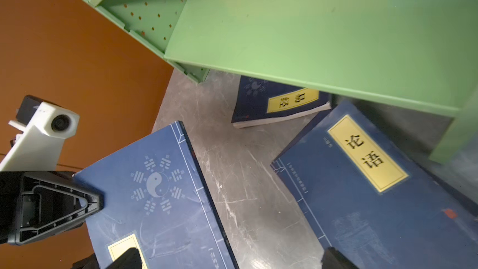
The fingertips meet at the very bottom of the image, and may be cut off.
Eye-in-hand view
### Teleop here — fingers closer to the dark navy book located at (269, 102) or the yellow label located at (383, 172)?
yellow label

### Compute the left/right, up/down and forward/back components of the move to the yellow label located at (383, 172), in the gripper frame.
right: 17.3 cm, then down: 2.6 cm, then forward: 11.1 cm

